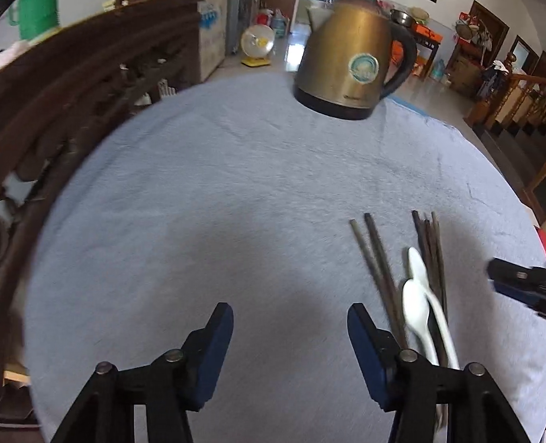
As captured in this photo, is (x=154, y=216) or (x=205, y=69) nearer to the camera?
(x=154, y=216)

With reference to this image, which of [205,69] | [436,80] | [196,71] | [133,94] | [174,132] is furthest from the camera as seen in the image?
[436,80]

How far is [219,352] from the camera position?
0.087 metres

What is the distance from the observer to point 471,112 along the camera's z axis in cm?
207.7

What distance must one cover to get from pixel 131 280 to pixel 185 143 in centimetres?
17.9

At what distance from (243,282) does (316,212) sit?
9.8 cm

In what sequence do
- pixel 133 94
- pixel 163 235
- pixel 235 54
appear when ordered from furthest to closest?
pixel 235 54, pixel 133 94, pixel 163 235

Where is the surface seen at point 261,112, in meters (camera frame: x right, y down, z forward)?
(-0.019, -0.163, 0.342)

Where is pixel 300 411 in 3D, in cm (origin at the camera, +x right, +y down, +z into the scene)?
(1.7, 13.0, 13.2)

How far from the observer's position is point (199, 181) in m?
0.247

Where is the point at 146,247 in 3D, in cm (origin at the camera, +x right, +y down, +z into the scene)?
(-11.2, 2.1, 19.7)

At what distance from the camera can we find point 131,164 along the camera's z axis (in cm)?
25.8

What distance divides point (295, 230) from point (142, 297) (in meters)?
0.144

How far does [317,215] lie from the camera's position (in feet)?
0.771

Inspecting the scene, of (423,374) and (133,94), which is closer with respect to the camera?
(423,374)

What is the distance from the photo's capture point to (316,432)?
0.402 ft

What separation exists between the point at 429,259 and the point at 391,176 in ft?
0.400

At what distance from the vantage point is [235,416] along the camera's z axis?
5.00 inches

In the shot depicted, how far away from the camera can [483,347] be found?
0.528 feet

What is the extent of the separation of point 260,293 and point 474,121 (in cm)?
331.0

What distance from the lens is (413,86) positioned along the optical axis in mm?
2553

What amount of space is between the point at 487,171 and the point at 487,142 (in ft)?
8.287

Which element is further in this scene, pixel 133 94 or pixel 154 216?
pixel 133 94
